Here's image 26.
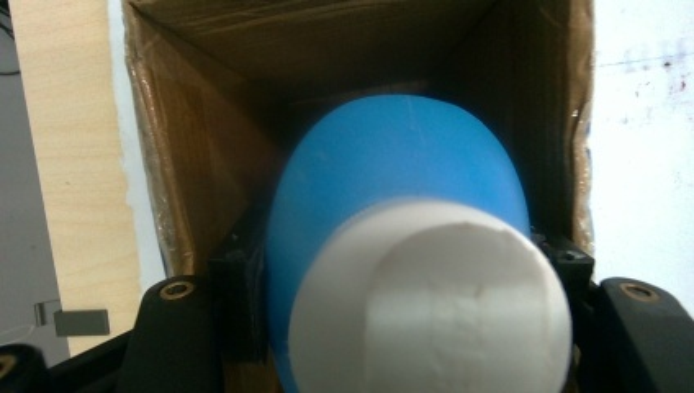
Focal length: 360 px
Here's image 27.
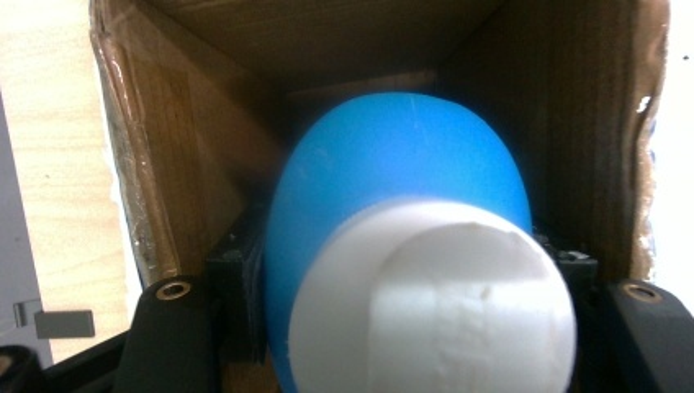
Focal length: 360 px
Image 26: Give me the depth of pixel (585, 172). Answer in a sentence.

From the lens, pixel (585, 172) is about 76mm away.

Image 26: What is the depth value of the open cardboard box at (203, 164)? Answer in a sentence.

The distance between the lens and the open cardboard box at (203, 164) is 102mm.

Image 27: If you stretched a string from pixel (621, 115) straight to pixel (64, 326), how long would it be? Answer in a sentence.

distance from pixel (621, 115) to pixel (64, 326) is roughly 359mm

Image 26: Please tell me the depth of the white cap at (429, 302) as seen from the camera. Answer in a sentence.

The camera's distance to the white cap at (429, 302) comes out to 55mm.

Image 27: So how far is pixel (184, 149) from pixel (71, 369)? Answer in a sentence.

Measured in 3D, the distance from pixel (184, 149) to pixel (71, 369) is 50mm.

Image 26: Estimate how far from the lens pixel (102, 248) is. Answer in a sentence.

Seen from the camera, pixel (102, 248) lies at a depth of 280mm.

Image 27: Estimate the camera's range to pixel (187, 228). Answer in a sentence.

The z-distance from the camera to pixel (187, 228) is 74mm.

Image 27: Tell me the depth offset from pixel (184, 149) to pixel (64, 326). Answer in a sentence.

The difference in camera distance, pixel (64, 326) minus pixel (184, 149), is 186mm.

